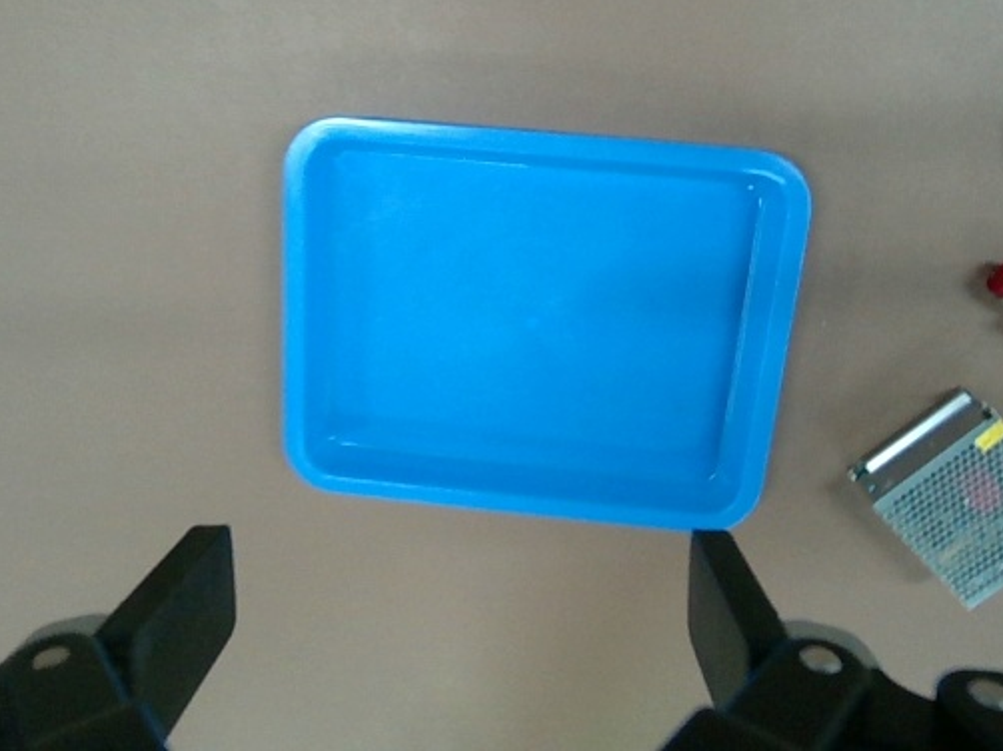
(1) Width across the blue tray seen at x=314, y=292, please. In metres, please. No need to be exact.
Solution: 0.34 metres.
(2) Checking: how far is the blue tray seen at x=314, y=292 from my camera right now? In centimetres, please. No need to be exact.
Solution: 53 centimetres.
